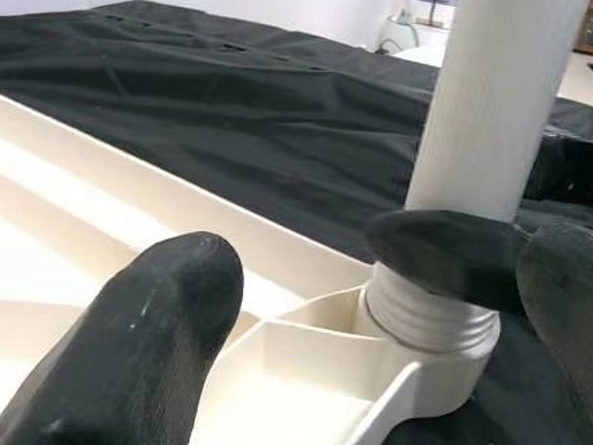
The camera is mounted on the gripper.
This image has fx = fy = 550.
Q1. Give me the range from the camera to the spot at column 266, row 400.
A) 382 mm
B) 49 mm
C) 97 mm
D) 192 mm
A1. D

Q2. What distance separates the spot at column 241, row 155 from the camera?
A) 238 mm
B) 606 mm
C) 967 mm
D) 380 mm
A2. D

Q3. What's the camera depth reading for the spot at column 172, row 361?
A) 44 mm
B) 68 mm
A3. B

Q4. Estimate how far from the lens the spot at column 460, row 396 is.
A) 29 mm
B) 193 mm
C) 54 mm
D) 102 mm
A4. B

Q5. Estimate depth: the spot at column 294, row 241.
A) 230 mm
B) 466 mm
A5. A

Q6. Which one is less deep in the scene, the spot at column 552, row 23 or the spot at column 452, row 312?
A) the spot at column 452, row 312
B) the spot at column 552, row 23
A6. B

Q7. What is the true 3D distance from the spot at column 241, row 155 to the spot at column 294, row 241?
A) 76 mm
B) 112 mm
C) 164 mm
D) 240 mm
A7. C

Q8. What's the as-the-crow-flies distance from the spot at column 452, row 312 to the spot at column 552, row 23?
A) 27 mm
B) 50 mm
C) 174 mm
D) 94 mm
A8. D

